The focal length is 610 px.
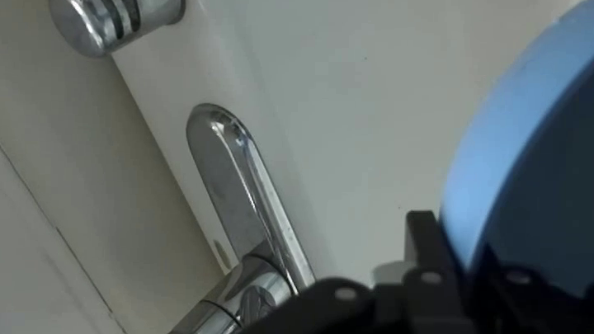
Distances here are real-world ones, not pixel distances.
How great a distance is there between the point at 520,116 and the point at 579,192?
0.058m

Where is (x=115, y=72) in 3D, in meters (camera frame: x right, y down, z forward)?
(-0.127, -0.067, 0.435)

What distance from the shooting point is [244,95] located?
36.1 cm

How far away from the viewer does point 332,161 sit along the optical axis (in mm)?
403

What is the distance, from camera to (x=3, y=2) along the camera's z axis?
1.275 feet

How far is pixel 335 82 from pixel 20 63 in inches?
7.98

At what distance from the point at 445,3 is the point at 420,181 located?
0.131m

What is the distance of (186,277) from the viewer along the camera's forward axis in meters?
0.510

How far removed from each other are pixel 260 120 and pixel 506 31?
0.193 meters

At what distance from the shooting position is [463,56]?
440 mm

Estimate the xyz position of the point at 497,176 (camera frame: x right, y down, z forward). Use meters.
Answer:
(0.042, 0.002, 0.124)

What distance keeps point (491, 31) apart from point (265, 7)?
0.589 ft

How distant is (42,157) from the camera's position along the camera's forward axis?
1.389ft

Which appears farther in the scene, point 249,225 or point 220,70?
point 249,225

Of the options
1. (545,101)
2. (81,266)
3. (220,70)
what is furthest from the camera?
(81,266)

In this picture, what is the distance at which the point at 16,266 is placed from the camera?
430 millimetres

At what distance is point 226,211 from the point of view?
0.423 metres

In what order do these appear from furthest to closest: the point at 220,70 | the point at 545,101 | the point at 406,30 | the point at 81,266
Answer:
the point at 81,266 → the point at 406,30 → the point at 220,70 → the point at 545,101

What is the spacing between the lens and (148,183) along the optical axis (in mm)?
472

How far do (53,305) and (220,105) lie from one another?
0.208 meters

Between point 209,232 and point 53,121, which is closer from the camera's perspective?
point 53,121

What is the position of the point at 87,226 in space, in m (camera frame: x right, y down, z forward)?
(-0.153, 0.044, 0.453)

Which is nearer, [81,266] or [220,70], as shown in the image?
[220,70]
